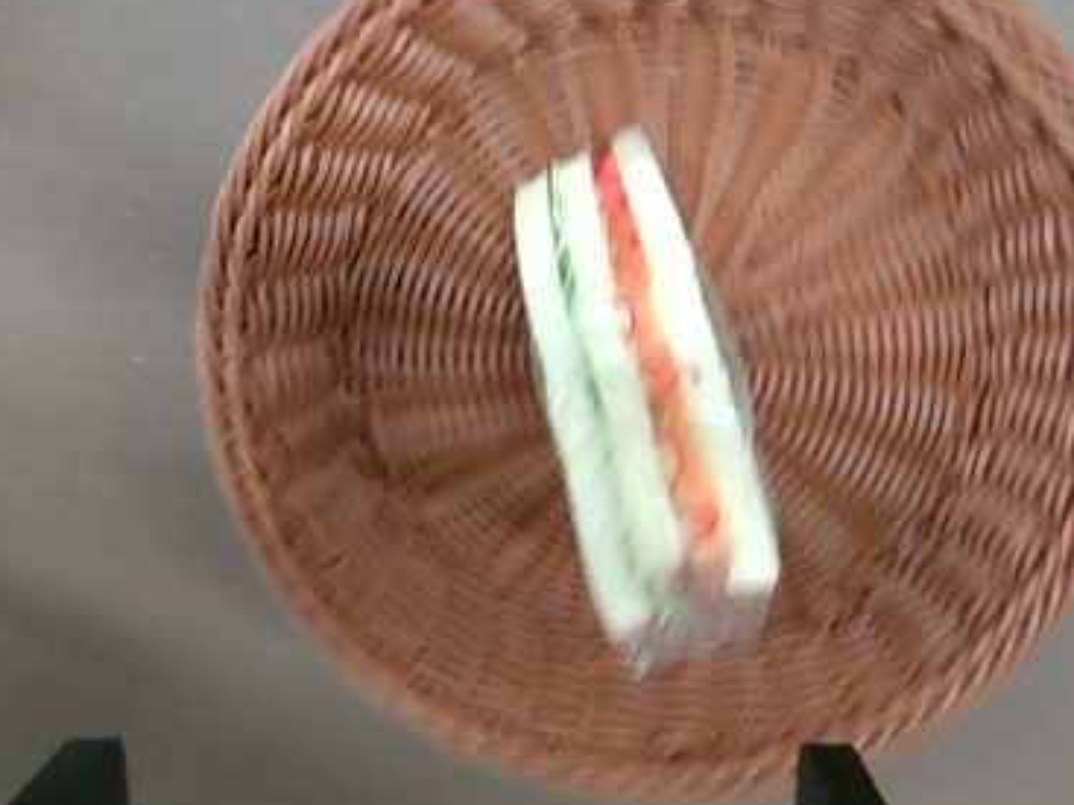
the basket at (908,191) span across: 288 mm
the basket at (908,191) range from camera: 365 mm
